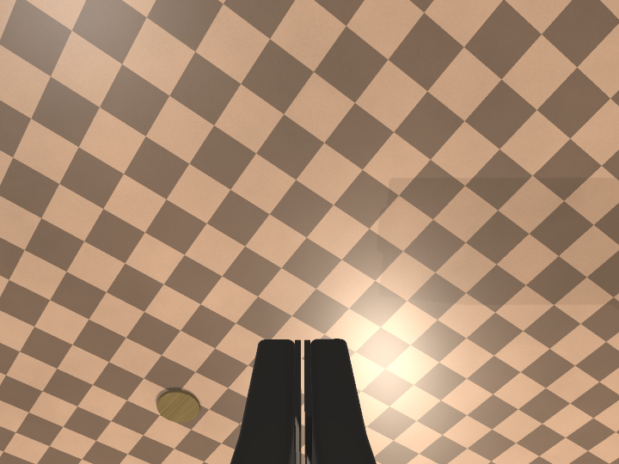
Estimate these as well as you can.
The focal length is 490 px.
Looking through the camera, the coin located at <178, 406> is about 26 cm away.
The spot at pixel <410, 229> is at a depth of 21 cm.
Between the spot at pixel <177, 424> and the spot at pixel <14, 237>, the object deeper in the scene is the spot at pixel <177, 424>.
Of the spot at pixel <195, 203> and the spot at pixel <266, 332>, the camera is closer to the spot at pixel <195, 203>.
From the viewpoint of this photo, the spot at pixel <202, 323> is 24 cm away.
